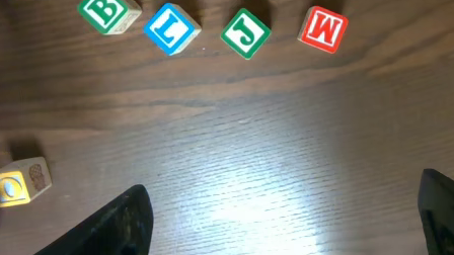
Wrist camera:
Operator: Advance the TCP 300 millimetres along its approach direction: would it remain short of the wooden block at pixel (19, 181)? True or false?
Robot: false
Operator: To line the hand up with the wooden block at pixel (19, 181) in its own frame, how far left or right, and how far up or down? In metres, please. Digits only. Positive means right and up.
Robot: [-0.216, -0.118]
